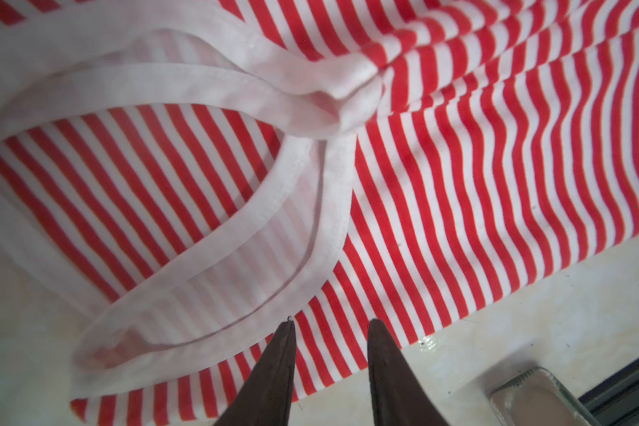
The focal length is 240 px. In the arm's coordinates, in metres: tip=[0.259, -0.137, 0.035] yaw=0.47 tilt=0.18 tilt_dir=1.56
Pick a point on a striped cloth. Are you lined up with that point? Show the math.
Striped cloth: at (515, 154)
Going straight down, the gripper lands at: (320, 291)
Error right in the picture ≈ 0.088 m
Error up in the picture ≈ 0.063 m
Picture right, in the arm's axes = (cos(yaw), sin(yaw)) = (cos(0.47), sin(0.47)) = (0.892, 0.453)
Picture up, in the arm's axes = (-sin(yaw), cos(yaw)) = (-0.453, 0.892)
Move = error right × picture right + error up × picture up = 0.088 × (0.892, 0.453) + 0.063 × (-0.453, 0.892) = (0.050, 0.096) m
Target = tip + move = (0.259, -0.137) + (0.050, 0.096) = (0.309, -0.041) m
Length of the move = √(0.050² + 0.096²) = 0.108 m
Lined up (within 0.02 m)? 0.108 ≥ 0.02, so no
